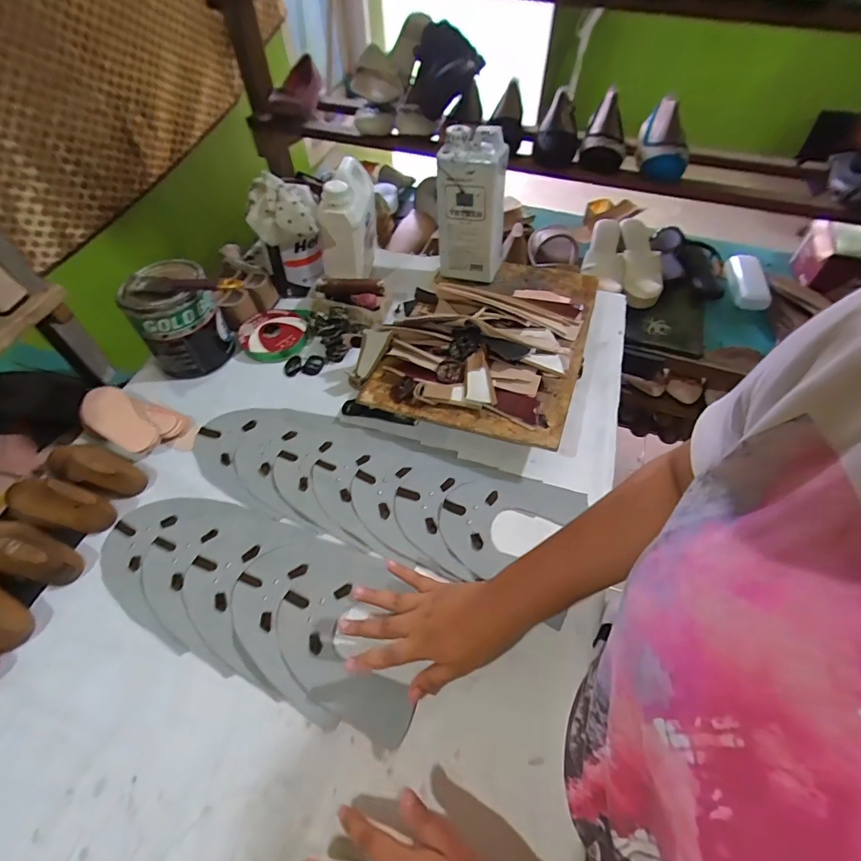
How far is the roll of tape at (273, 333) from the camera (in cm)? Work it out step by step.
Opposite edges: (237, 336), (307, 336)
True size ≈ 10.8 cm
Size in pixels = 307 - 237 = 70 px
Focal length ≈ 450 px
Depth = focal length * true size / size in pixels = 450 * 10.8 / 70 = 69.4 cm
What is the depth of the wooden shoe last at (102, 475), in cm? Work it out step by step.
Opposite edges: (50, 452), (146, 485)
True size ≈ 12.4 cm
Size in pixels = sqrt((146 - 50)^2 + (485 - 452)^2) = 102 px
Depth = focal length * true size / size in pixels = 450 * 12.4 / 102 = 54.7 cm
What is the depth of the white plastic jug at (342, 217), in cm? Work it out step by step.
Opposite edges: (345, 156), (348, 279)
True size ≈ 20.0 cm
Size in pixels = sqrt((348 - 345)^2 + (279 - 156)^2) = 123 px
Depth = focal length * true size / size in pixels = 450 * 20.0 / 123 = 73.2 cm
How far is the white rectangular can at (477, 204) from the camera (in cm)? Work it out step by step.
Opposite edges: (472, 127), (472, 282)
True size ≈ 22.8 cm
Size in pixels = 282 - 127 = 155 px
Depth = focal length * true size / size in pixels = 450 * 22.8 / 155 = 66.2 cm
